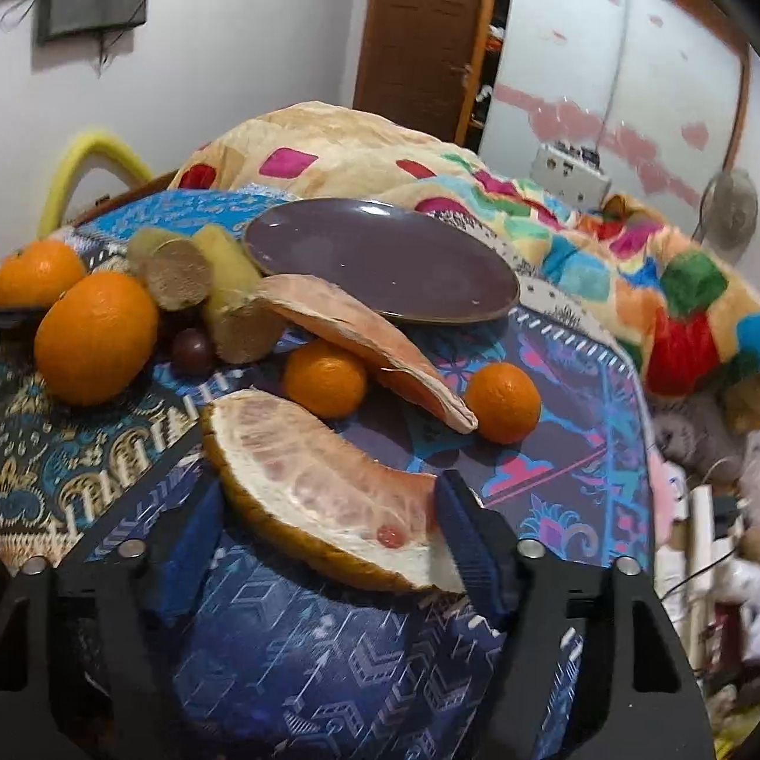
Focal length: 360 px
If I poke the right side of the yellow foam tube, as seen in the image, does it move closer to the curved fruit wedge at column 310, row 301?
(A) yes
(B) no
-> (B)
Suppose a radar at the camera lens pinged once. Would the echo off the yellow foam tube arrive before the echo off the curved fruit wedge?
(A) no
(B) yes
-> (A)
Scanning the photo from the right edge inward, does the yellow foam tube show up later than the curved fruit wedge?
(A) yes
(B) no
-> (A)
